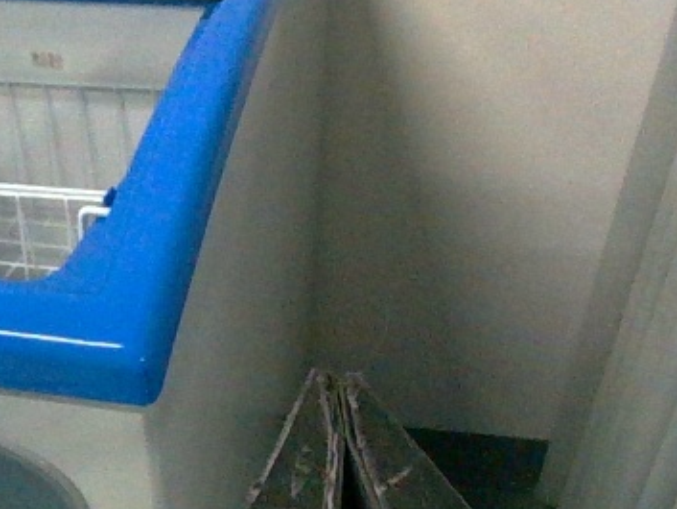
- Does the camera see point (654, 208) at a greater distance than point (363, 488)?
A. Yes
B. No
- A.
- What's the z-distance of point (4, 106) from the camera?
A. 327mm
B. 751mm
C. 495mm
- B.
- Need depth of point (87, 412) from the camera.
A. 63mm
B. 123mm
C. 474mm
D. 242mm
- D.
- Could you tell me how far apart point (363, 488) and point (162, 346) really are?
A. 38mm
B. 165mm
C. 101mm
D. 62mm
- B.
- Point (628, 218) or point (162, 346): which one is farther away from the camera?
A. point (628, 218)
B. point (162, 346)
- A.
